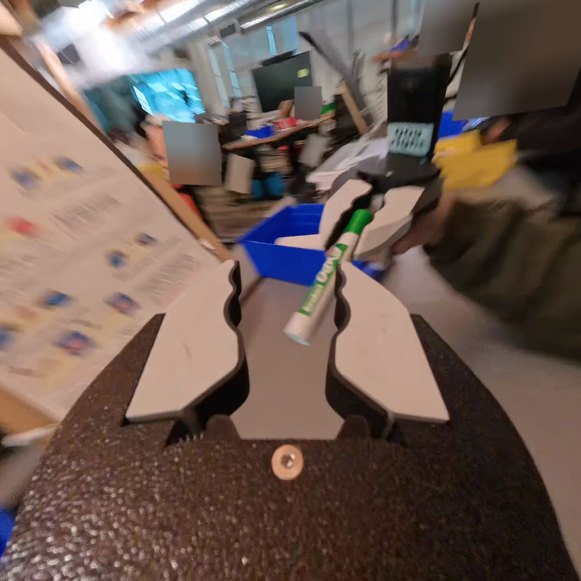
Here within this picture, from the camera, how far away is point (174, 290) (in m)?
0.371

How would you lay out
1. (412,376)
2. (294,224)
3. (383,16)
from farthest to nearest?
(383,16) → (294,224) → (412,376)

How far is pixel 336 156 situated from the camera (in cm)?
148.1

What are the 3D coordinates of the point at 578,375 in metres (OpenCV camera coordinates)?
(0.327, 0.096, 0.298)

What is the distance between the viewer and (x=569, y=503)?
0.221 meters

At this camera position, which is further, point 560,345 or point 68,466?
point 560,345

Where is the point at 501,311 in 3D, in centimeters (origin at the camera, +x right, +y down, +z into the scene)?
(25.1, 2.5, 30.9)

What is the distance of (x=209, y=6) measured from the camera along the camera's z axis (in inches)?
186.84

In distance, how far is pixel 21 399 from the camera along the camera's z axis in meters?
0.238

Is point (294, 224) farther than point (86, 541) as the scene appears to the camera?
Yes

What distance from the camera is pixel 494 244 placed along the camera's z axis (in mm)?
271

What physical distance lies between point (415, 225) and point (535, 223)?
132mm

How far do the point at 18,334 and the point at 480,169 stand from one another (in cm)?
98.4

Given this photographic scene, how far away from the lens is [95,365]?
0.280 m

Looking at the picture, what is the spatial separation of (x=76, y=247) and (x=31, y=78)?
25.9cm

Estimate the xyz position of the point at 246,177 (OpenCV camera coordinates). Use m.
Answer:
(-0.594, -1.520, 3.448)

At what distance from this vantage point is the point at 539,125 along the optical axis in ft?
2.538

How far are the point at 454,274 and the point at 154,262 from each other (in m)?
0.392

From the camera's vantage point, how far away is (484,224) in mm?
275

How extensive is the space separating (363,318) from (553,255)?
304 millimetres

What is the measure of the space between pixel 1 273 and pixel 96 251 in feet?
0.276

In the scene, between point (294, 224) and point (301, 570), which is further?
point (294, 224)

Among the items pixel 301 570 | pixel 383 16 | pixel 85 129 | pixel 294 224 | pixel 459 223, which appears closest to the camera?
pixel 301 570
